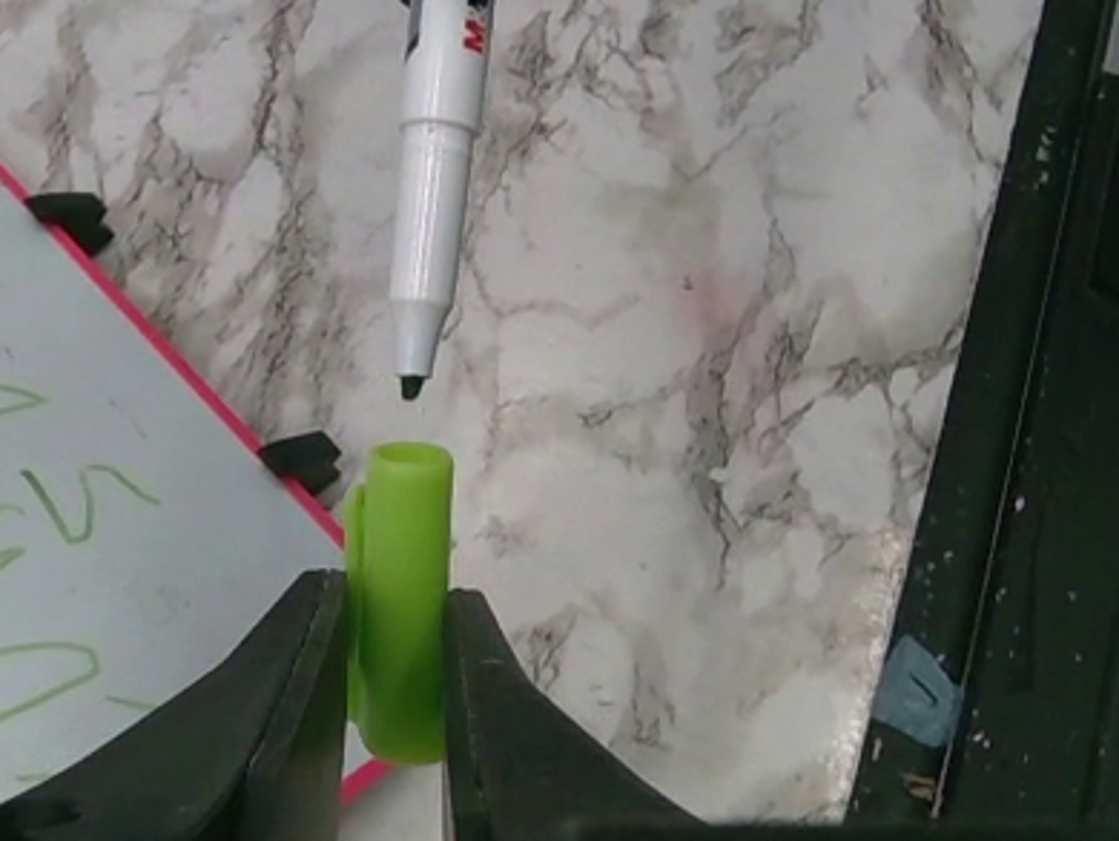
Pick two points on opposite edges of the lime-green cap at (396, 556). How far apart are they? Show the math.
True size ≈ 4.2 cm
Edges: (390, 762), (400, 443)
Apparent size = √((400 − 390)² + (762 − 443)²) = 319 px
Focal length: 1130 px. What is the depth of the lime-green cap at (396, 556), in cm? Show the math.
Distance from the camera = focal length × true size ÷ apparent size = 1130 × 4.2 ÷ 319 = 14.9 cm
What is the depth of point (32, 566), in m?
0.35
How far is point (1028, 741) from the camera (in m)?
0.38
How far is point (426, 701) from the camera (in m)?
0.14
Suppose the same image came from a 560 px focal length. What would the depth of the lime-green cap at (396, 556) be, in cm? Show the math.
Distance from the camera = focal length × true size ÷ apparent size = 560 × 4.2 ÷ 319 = 7.4 cm
